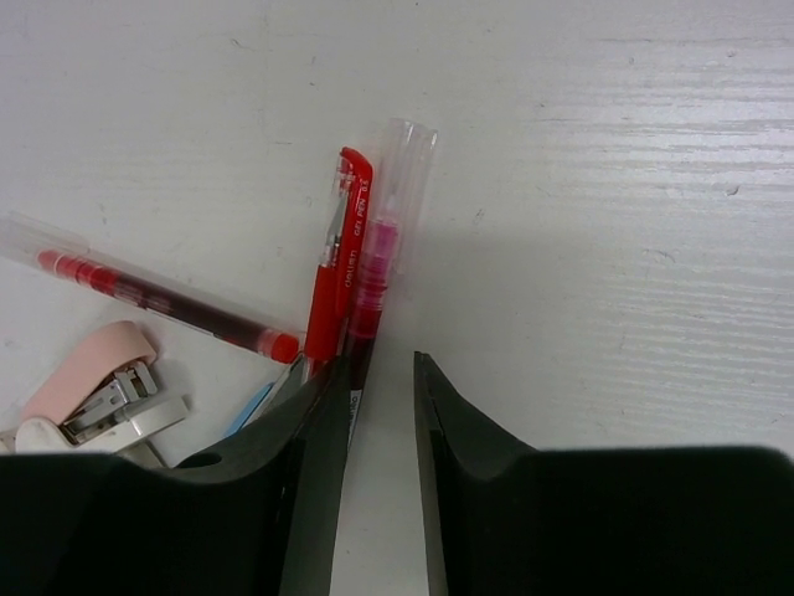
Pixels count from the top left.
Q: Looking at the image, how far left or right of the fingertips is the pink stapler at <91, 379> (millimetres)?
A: 101mm to the left
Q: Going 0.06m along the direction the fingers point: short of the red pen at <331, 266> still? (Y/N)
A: N
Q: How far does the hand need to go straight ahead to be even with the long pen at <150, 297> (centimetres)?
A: 3.3cm
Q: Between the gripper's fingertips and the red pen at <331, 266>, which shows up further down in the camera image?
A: the gripper's fingertips
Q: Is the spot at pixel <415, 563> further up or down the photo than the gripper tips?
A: down
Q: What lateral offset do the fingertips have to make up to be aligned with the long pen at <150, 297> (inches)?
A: 3.3in to the left
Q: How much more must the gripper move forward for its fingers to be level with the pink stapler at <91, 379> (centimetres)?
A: 0.7cm
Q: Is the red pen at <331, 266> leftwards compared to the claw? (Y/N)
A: Y
